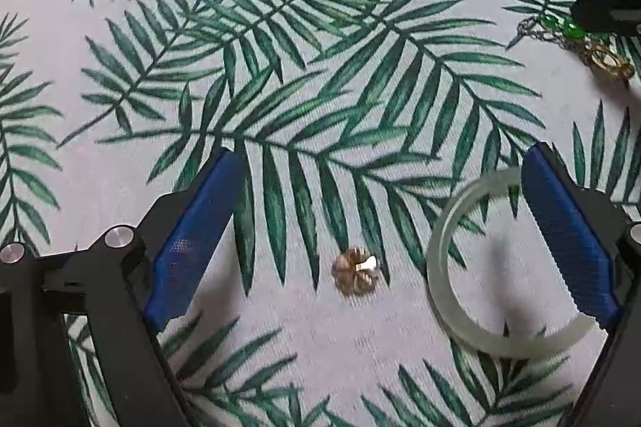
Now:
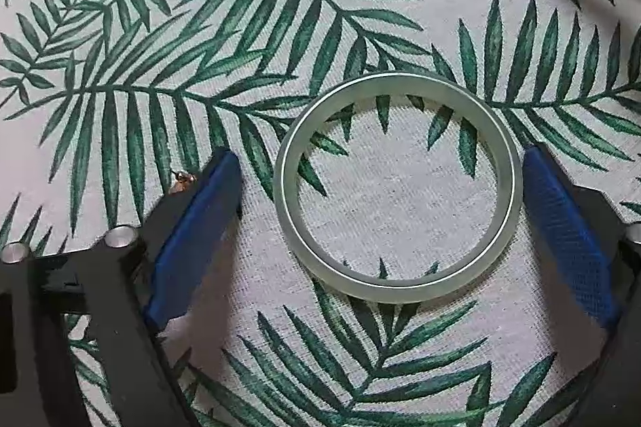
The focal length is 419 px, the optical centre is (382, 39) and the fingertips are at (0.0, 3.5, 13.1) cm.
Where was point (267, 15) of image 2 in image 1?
[409, 92]
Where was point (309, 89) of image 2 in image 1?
[452, 172]
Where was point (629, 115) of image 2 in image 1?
out of view
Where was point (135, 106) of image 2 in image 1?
[272, 162]
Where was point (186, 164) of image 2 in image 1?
[333, 230]
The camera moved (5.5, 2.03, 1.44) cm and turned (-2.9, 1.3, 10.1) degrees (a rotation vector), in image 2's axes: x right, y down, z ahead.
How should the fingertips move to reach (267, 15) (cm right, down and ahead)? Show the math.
Same point in image 1: (409, 92)
Lens distortion: small
With the camera's turn undone = (409, 92) rotated by (2.9, -1.3, -10.1) degrees = (406, 66)
Parallax in x = 406 - 267 = 139 px
Pixels from centre = 406 - 382 = 24 px
Depth = (focal length * move right - pixels from centre * move ahead) / parallax = (419 * 5.5 - 24 * 1.44) / 139 = (2304.5 - 34.56) / 139 = 2269.94 / 139 = 16.3 cm
Right of the camera = (x - centre x) * depth / focal length = (267 - 382) * 16.3 / 419 = -4.5 cm
Down from the camera = (y - centre y) * depth / focal length = (15 - 39) * 16.3 / 419 = -0.9 cm
From the fingertips = (right, down, depth) - fingertips = (-4.5, -0.9, 16.3) - (0.0, 3.5, 13.1) = (-4.5, -4.4, 3.2) cm
Would the fingertips close on that exact spot? no
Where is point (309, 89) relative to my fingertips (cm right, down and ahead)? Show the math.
Same point in image 1: (452, 172)
Lens distortion: small
With the camera's turn undone = (452, 172) rotated by (2.9, -1.3, -10.1) degrees = (461, 135)
Parallax in x = 461 - 309 = 152 px
Pixels from centre = 461 - 382 = 79 px
Depth = (focal length * move right - pixels from centre * move ahead) / parallax = (419 * 5.5 - 79 * 1.44) / 152 = (2304.5 - 113.76) / 152 = 2190.74 / 152 = 14.4 cm
Right of the camera = (x - centre x) * depth / focal length = (309 - 382) * 14.4 / 419 = -2.5 cm
Down from the camera = (y - centre y) * depth / focal length = (89 - 39) * 14.4 / 419 = 1.7 cm
From the fingertips = (right, down, depth) - fingertips = (-2.5, 1.7, 14.4) - (0.0, 3.5, 13.1) = (-2.5, -1.8, 1.3) cm
Would the fingertips close on that exact spot? no
